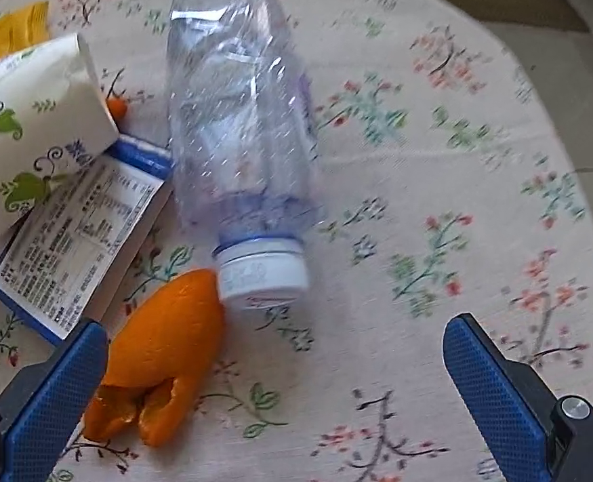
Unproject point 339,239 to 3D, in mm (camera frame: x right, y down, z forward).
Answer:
(18, 0, 178)

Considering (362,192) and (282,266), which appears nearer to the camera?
(282,266)

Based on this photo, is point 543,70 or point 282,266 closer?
point 282,266

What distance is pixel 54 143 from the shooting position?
137 millimetres

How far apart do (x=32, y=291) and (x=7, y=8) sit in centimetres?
25.9

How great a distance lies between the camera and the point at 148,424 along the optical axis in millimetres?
138

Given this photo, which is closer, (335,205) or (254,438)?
(254,438)

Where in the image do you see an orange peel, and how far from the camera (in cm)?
[162,355], 14.0 cm

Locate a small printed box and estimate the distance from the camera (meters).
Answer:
(81, 247), 0.160 meters

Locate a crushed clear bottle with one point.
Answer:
(237, 125)

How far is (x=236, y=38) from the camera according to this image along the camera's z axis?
0.16 metres

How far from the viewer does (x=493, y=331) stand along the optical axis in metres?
0.16

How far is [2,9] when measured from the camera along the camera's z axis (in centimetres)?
24.1

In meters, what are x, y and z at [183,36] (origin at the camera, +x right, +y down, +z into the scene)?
(-0.051, -0.093, 0.170)

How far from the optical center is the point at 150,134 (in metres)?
0.20

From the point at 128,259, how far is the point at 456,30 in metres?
0.23

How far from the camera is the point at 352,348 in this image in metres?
0.16

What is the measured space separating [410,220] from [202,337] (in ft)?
0.33

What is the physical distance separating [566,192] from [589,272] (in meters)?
0.04

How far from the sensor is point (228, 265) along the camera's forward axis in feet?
0.46
